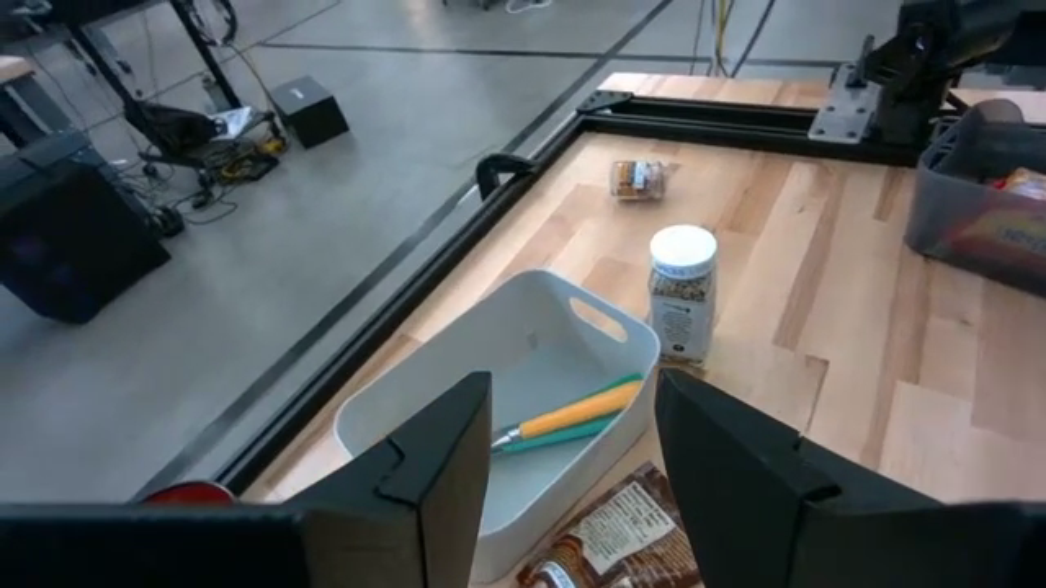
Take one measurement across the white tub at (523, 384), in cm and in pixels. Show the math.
True size ≈ 15.0 cm
Opposite edges: (441, 331), (590, 482)
Size in pixels = √((590 - 441)² + (482 - 331)²) = 212 px
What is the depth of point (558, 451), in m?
0.39
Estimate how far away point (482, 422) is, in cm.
9.0
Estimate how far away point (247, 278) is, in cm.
216.6
